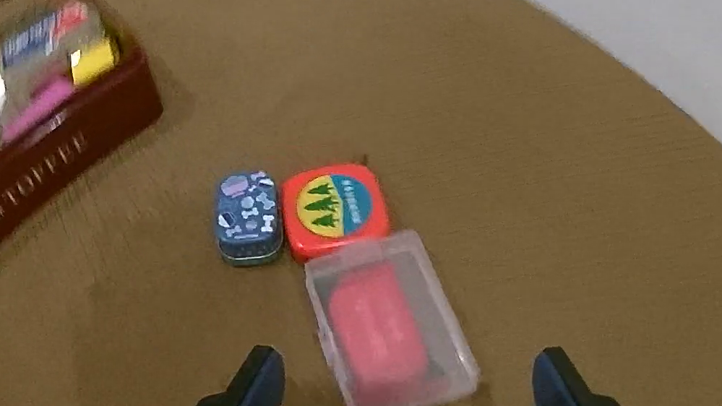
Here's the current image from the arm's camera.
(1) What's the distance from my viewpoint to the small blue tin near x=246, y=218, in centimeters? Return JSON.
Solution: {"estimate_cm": 18.6}
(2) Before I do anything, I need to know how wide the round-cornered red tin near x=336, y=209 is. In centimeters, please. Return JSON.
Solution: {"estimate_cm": 4.6}
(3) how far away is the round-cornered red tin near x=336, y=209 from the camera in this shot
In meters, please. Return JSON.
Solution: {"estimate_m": 0.195}
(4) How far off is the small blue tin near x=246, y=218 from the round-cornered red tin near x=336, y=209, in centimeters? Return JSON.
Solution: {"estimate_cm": 4.1}
